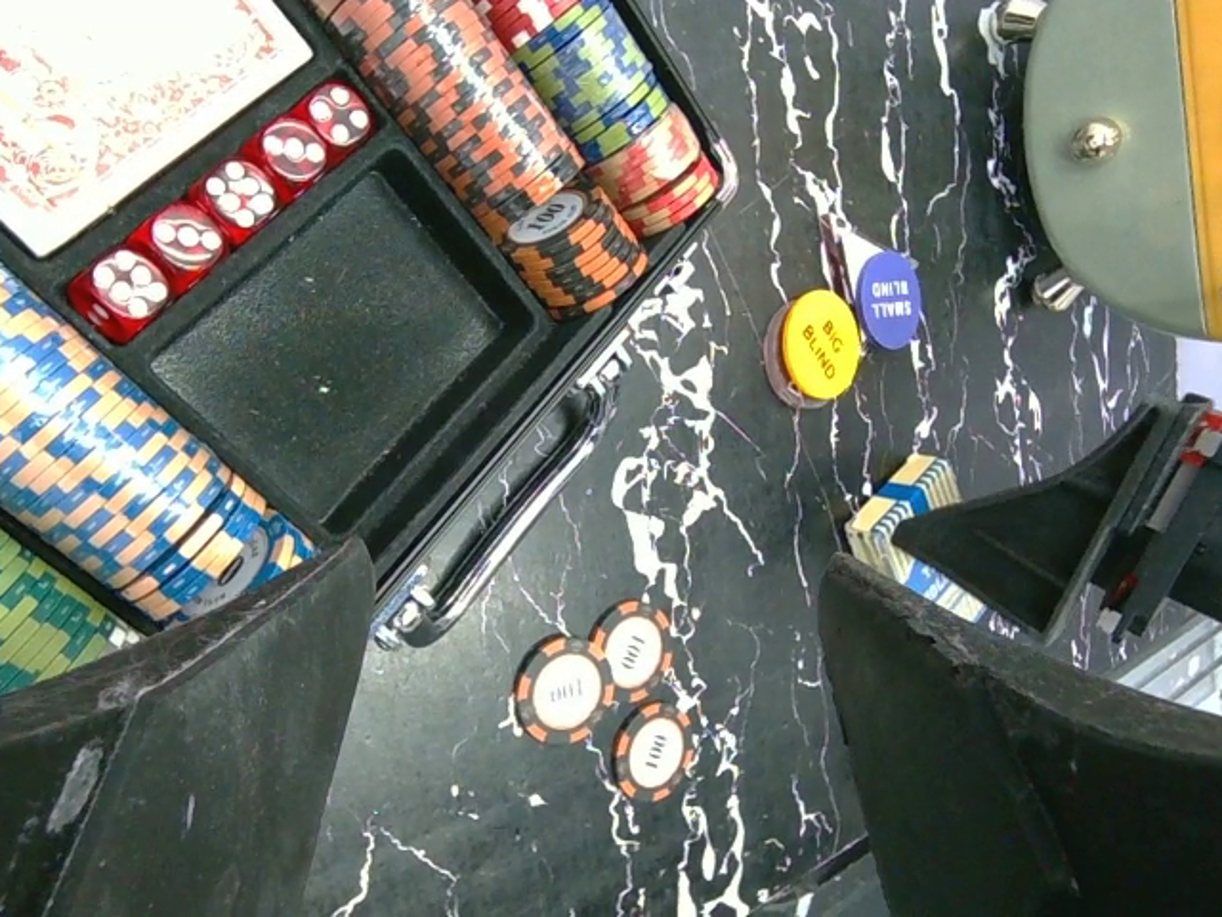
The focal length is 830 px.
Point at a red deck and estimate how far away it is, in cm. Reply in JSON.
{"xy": [48, 85], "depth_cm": 19.0}
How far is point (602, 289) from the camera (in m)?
0.26
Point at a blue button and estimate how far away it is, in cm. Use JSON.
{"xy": [890, 300], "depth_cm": 39.9}
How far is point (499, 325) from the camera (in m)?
0.28
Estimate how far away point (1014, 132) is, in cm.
48.0
